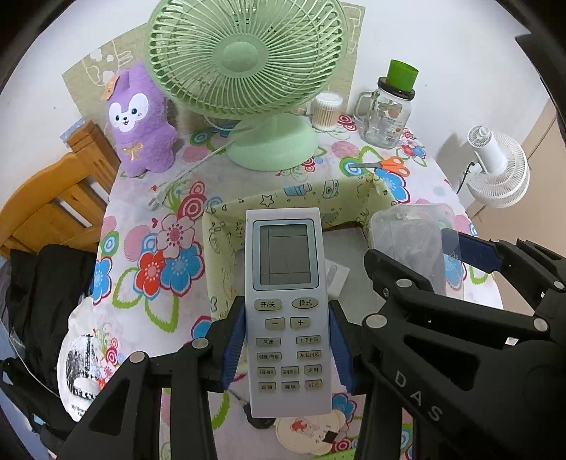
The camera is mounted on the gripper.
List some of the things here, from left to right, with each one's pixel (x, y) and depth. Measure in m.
purple plush toy: [144, 138]; 0.284 m
cotton swab container: [326, 105]; 0.345 m
glass mason jar mug: [388, 113]; 0.306 m
orange scissors: [394, 164]; 0.365 m
clear plastic container: [412, 235]; 0.123 m

